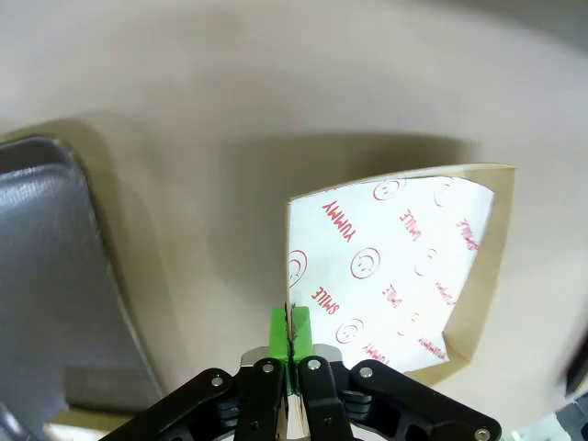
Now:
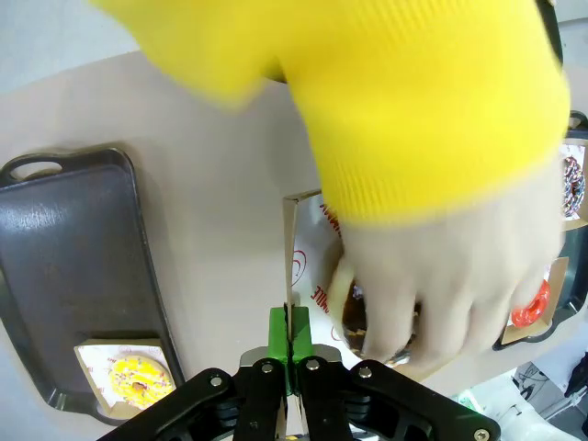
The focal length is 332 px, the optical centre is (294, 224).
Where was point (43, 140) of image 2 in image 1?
out of view
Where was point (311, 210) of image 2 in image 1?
moved
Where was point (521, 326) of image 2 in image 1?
out of view
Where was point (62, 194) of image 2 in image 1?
out of view
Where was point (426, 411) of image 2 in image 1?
on the gripper
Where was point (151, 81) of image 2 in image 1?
out of view
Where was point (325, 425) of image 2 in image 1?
on the gripper
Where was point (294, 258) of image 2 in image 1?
moved
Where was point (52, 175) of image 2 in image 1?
out of view
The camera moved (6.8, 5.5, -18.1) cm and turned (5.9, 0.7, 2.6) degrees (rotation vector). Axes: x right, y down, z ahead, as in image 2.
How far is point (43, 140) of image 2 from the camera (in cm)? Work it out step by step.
Same point in image 1: out of view, so can't triangulate
Estimated depth ≈ 31.1 cm
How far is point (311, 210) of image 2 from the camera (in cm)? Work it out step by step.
Same point in image 1: it moved, so can't triangulate
Estimated depth ≈ 13.6 cm
